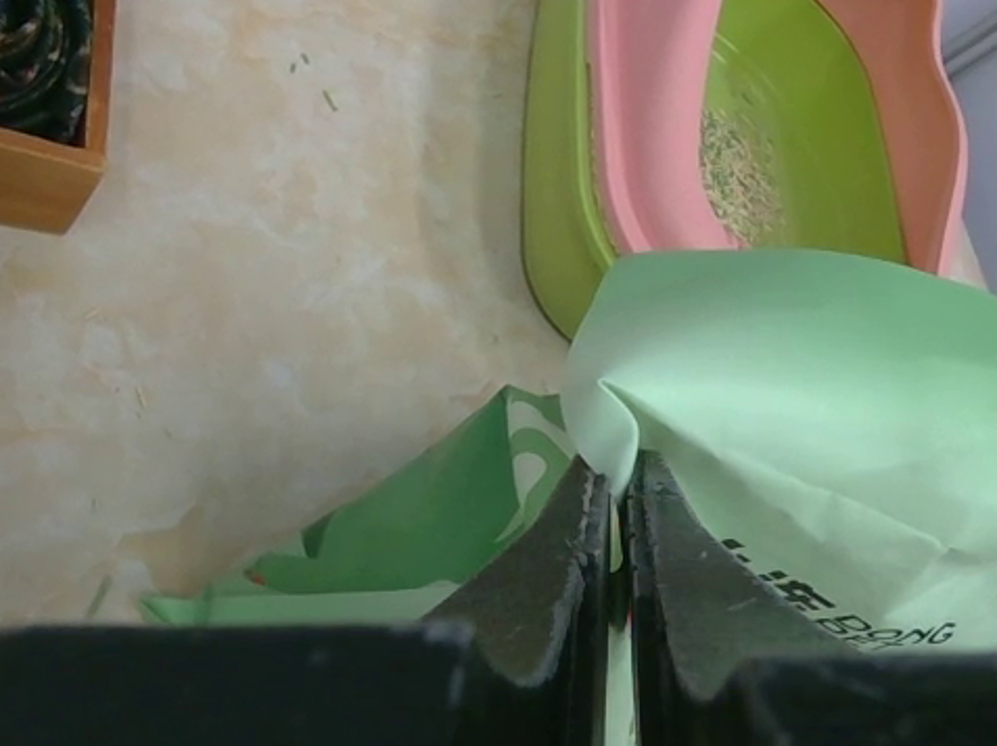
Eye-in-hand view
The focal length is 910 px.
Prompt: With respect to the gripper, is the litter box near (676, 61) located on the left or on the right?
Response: Right.

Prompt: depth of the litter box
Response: 42 centimetres.

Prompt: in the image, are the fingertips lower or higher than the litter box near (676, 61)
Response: Lower.

